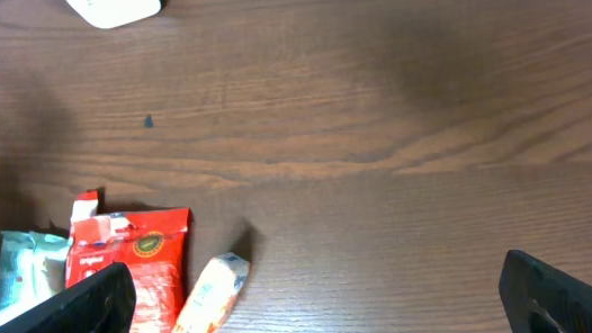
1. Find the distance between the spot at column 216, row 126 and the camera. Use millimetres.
386
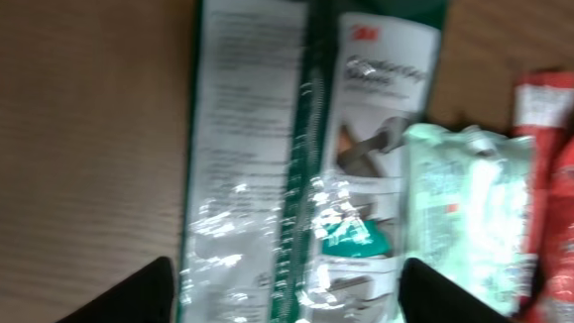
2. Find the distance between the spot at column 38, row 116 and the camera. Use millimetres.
162
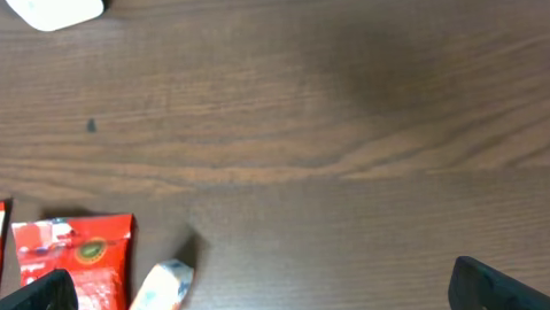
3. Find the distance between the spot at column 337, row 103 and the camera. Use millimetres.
366
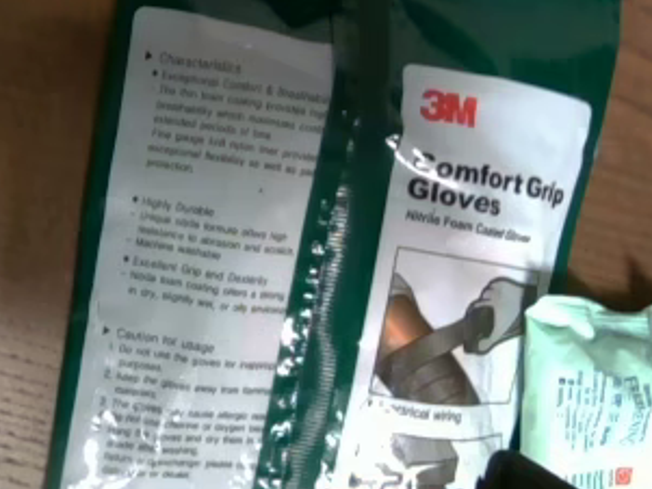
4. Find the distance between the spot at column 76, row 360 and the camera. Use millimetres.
170
